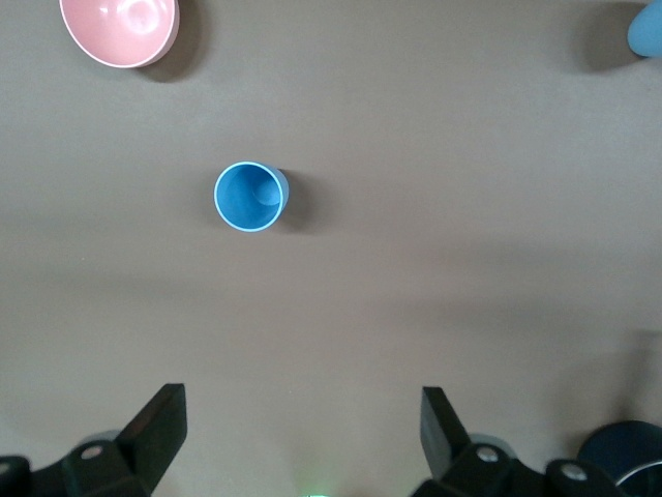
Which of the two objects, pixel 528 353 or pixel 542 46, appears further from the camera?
pixel 528 353

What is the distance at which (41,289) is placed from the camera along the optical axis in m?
0.613

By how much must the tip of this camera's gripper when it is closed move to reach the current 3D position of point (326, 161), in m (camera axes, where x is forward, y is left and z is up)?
(0.370, -0.001, 0.178)

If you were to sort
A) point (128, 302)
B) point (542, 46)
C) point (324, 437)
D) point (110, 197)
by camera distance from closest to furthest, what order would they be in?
point (542, 46), point (110, 197), point (128, 302), point (324, 437)

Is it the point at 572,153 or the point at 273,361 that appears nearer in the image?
the point at 572,153

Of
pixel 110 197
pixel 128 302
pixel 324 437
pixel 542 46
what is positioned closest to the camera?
pixel 542 46

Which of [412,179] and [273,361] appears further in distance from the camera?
[273,361]

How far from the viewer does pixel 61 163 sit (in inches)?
21.98

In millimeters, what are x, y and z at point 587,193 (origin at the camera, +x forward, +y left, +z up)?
(522, -333, 75)

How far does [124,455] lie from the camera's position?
11.2 centimetres

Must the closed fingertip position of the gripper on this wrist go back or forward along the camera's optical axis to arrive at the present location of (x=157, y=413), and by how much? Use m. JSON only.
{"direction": "back", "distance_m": 0.038}

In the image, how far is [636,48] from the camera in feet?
1.519

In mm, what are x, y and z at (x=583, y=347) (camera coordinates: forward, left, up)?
(578, -365, -142)

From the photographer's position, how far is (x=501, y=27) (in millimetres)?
479

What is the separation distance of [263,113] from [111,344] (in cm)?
43.2

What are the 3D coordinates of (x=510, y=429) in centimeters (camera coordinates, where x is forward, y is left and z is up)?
(62.2, -27.7, -28.0)

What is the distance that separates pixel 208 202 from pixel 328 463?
465 millimetres

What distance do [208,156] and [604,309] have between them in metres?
0.593

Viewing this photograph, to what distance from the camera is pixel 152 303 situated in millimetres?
606

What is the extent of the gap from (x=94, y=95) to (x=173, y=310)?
0.317 metres

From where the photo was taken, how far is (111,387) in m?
0.651

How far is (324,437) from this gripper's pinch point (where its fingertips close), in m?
0.544

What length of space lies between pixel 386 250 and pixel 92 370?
20.14 inches

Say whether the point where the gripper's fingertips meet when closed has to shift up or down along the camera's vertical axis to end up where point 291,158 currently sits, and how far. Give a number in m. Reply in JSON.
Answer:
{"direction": "up", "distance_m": 0.182}

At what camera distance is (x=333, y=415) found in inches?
25.09

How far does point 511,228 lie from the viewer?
0.541 metres

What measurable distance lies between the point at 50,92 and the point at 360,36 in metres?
0.420
